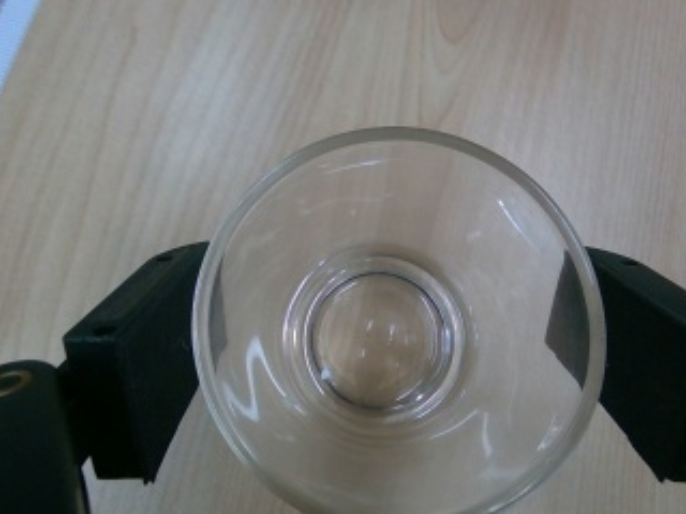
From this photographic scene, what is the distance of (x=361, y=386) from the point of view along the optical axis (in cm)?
15.6

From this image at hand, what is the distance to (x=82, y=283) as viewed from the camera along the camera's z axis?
0.173 metres

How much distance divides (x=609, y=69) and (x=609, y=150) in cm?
3.7

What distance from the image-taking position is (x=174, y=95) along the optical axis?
7.38 inches

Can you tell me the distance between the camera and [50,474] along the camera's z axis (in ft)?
0.167

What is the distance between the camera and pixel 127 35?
0.633ft

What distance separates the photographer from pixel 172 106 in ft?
0.613

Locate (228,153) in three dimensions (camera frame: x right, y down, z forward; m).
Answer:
(-0.045, -0.041, 0.183)

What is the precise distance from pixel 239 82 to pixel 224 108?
0.042ft

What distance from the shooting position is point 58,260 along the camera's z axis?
0.174 meters

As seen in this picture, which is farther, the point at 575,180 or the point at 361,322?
the point at 575,180

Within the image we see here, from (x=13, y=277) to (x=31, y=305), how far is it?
0.51 inches

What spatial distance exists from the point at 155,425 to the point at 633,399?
8.2 cm

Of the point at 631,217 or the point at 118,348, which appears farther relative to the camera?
the point at 631,217

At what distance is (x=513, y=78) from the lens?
0.191m

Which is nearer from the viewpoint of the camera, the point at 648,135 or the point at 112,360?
the point at 112,360

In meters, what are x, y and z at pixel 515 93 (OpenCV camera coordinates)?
(0.071, -0.067, 0.189)

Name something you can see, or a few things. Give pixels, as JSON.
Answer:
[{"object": "clear drinking glass", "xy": [399, 322]}]
